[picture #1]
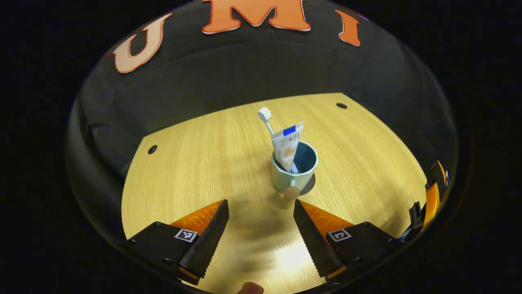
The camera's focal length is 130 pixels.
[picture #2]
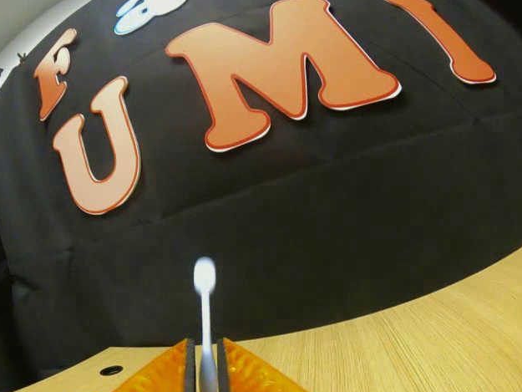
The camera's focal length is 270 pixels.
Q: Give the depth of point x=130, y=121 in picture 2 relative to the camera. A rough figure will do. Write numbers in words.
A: Fifty centimetres.
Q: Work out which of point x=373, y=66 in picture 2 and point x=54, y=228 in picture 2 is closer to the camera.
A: Point x=373, y=66 in picture 2.
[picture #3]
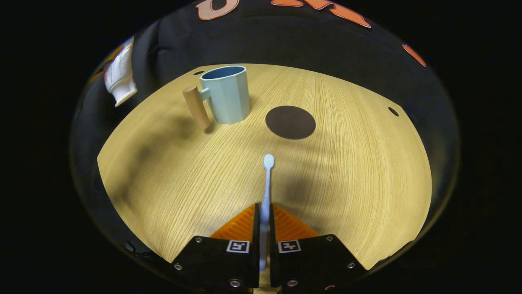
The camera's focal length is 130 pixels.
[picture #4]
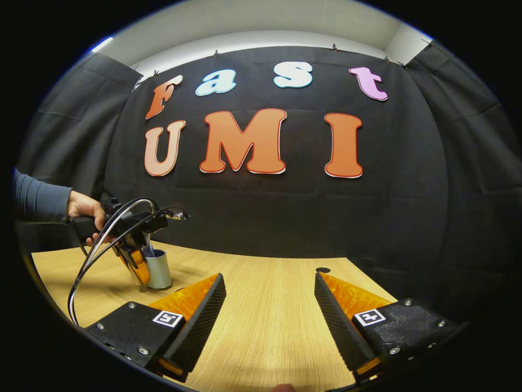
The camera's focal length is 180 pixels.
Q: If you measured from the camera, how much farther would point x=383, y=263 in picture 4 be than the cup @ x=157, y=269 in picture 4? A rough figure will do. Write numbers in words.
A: Twenty-six centimetres.
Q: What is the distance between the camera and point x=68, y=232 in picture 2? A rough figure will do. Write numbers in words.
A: Fifty-six centimetres.
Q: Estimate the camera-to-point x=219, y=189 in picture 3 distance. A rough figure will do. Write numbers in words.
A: Sixteen centimetres.
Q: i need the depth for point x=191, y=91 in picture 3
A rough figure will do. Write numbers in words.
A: Thirteen centimetres.
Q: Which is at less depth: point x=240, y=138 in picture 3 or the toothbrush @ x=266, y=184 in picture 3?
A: The toothbrush @ x=266, y=184 in picture 3.
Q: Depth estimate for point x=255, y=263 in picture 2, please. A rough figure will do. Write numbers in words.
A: Forty-six centimetres.
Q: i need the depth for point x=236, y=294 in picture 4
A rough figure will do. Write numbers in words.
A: Thirty-eight centimetres.
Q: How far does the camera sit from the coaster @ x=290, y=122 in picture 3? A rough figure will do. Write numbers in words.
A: Twenty-three centimetres.
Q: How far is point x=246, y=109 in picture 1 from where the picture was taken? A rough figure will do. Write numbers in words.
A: Forty-seven centimetres.
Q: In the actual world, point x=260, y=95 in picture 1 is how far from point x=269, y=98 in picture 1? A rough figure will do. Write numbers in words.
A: Four centimetres.
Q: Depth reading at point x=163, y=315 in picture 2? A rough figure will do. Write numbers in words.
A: Fifty centimetres.
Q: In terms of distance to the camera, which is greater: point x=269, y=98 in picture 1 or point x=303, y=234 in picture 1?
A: Point x=269, y=98 in picture 1.
